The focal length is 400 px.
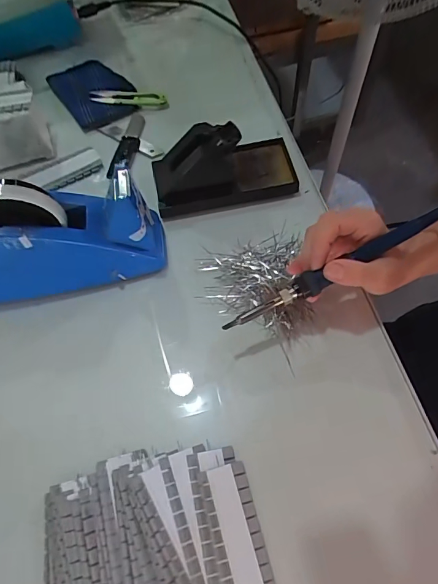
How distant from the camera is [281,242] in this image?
41.4cm

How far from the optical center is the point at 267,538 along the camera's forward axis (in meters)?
0.306

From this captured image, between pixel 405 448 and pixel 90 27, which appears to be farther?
pixel 90 27

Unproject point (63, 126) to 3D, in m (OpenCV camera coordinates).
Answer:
(-0.205, -0.219, 0.523)

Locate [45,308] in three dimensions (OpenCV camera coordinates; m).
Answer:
(-0.179, 0.017, 0.408)

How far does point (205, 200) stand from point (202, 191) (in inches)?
0.48

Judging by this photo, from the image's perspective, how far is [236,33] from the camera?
586 mm

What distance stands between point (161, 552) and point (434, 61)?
1596 mm

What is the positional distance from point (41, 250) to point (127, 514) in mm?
237

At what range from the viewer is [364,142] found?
1.357 metres

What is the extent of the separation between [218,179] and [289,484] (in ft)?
1.033

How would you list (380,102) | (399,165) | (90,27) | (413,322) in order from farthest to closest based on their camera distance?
(399,165) > (380,102) > (90,27) > (413,322)

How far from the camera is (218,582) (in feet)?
0.947

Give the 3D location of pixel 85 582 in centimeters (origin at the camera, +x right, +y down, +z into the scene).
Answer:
(-9.7, 21.1, 28.8)

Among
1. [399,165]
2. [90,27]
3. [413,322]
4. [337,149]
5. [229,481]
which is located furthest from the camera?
[399,165]

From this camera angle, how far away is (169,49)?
62.2cm

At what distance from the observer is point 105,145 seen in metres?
0.505

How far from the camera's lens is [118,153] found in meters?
0.492

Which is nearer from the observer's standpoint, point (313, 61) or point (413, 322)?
point (413, 322)

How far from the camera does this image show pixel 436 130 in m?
1.488

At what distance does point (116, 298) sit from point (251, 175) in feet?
0.682

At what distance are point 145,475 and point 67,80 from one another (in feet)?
1.711

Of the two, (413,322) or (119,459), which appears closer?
(119,459)
